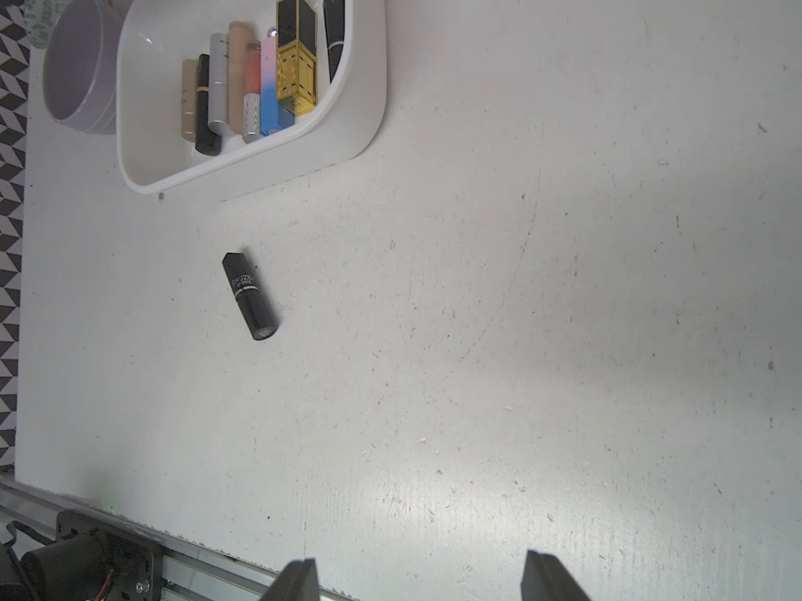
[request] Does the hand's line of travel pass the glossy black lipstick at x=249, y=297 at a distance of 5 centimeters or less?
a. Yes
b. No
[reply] b
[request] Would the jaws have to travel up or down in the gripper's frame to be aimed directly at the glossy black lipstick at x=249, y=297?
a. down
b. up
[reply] a
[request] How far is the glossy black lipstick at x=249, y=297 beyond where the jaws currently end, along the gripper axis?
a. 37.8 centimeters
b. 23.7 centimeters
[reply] b
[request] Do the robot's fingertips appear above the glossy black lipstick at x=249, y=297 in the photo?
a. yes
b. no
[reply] b
